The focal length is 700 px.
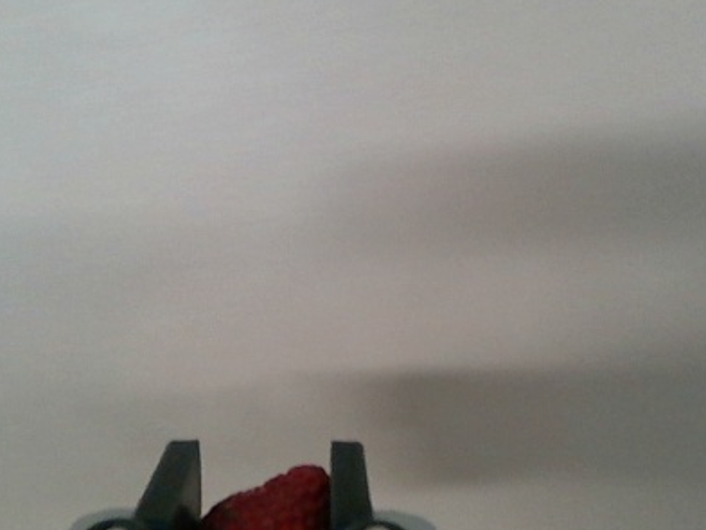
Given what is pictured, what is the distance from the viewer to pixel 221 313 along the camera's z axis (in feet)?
0.736

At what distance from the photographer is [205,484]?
24.0cm

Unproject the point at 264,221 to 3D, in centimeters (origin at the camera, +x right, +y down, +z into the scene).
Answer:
(-2.8, -1.4, 21.5)

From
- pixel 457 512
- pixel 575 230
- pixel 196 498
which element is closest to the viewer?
pixel 196 498

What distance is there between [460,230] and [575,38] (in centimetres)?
6.2

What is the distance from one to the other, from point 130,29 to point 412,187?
0.326 ft

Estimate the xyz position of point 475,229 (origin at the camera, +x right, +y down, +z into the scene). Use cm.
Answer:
(3.6, -1.1, 20.7)

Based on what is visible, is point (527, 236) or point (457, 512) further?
point (457, 512)

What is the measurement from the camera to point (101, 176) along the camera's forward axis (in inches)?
8.64

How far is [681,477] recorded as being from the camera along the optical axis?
0.216 meters

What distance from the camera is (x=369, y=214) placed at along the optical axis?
8.28 inches

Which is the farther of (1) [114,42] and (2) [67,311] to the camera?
(2) [67,311]

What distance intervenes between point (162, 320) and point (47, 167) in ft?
0.206

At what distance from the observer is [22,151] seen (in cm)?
22.1

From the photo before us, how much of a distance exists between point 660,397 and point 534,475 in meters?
0.044

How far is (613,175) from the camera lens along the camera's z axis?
0.651 ft

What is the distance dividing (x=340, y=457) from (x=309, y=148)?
0.315 ft

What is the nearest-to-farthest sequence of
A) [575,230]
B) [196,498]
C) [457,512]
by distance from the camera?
[196,498], [575,230], [457,512]

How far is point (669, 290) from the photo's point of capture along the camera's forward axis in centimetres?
20.4

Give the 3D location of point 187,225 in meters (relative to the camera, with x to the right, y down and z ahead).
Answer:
(-0.053, -0.013, 0.219)

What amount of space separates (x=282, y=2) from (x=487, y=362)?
0.124 metres

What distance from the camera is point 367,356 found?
0.724 ft

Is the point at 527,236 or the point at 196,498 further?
the point at 527,236
